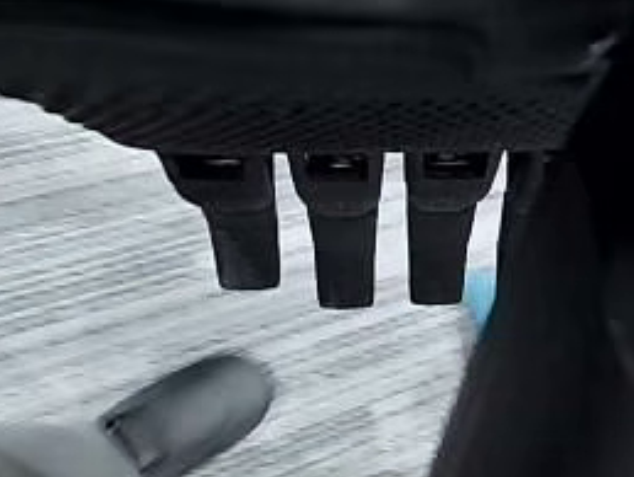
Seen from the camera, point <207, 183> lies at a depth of 13.1 cm.
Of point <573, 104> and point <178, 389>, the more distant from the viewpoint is point <178, 389>.
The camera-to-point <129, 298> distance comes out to 59.3 cm.
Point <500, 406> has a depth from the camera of 7.0 cm.
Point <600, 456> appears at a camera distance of 6.0 cm.
